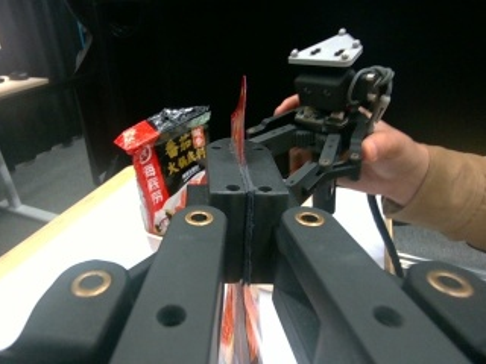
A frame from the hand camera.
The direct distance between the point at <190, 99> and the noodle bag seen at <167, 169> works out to 1.07 m.
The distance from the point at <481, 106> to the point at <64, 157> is 2.47 m.
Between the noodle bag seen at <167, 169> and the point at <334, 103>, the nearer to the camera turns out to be the point at <334, 103>.
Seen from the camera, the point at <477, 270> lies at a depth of 1.45 m.
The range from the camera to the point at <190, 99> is 1.47 m.
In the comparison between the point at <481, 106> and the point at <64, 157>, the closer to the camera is the point at <481, 106>.
